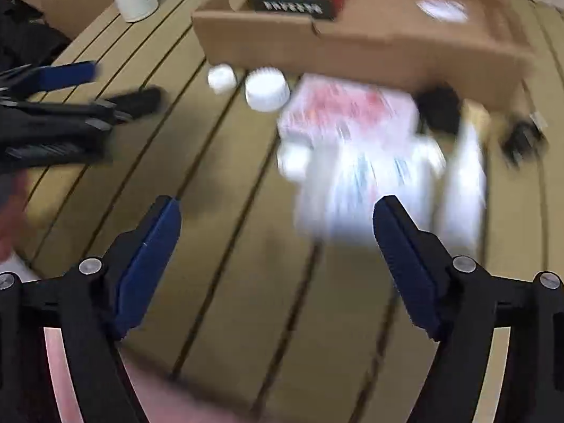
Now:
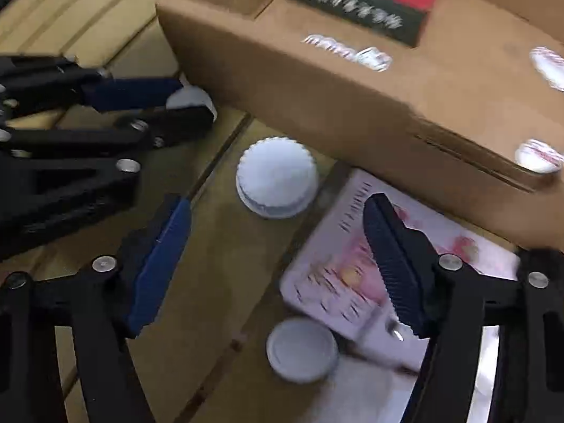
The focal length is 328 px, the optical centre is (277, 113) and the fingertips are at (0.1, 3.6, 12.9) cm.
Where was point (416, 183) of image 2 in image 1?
[343, 71]
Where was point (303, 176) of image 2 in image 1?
[281, 88]
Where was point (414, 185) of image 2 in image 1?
[343, 72]
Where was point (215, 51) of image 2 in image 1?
[225, 32]
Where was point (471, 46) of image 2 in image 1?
[373, 12]
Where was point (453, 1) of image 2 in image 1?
out of view
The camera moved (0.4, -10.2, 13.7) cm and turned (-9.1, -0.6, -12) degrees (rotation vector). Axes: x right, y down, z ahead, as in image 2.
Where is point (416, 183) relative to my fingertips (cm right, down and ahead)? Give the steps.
Match in image 1: (343, 71)
Lens distortion: large, but it has little effect on this depth
Without the rotation = (343, 71) rotated by (9.1, 0.6, 12) degrees = (362, 32)
Parallax in y = 32 - 183 = -151 px
Pixels from centre = 32 - 113 = -81 px
Depth = (focal length * move down - pixels from centre * move ahead) / parallax = (328 * (-10.2) - (-81) * 13.7) / (-151) = (-3345.6 - (-1109.7)) / (-151) = -2235.9 / (-151) = 14.8 cm
Right of the camera ~ 6.8 cm
Down from the camera ~ 3.5 cm
From the fingertips = (right, down, depth) - fingertips = (6.8, 3.5, 14.8) - (0.1, 3.6, 12.9) = (6.7, -0.1, 1.9) cm
Between the fingers? no
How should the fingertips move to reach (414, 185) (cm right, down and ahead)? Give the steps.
Match in image 1: (343, 72)
Lens distortion: large, but it has little effect on this depth
Without the rotation = (343, 72) rotated by (9.1, 0.6, 12) degrees = (361, 34)
Parallax in y = 34 - 185 = -151 px
Pixels from centre = 34 - 113 = -79 px
Depth = (focal length * move down - pixels from centre * move ahead) / parallax = (328 * (-10.2) - (-79) * 13.7) / (-151) = (-3345.6 - (-1082.3)) / (-151) = -2263.3 / (-151) = 15.0 cm
Right of the camera ~ 6.8 cm
Down from the camera ~ 3.6 cm
From the fingertips = (right, down, depth) - fingertips = (6.8, 3.6, 15.0) - (0.1, 3.6, 12.9) = (6.7, 0.0, 2.1) cm
Between the fingers? no
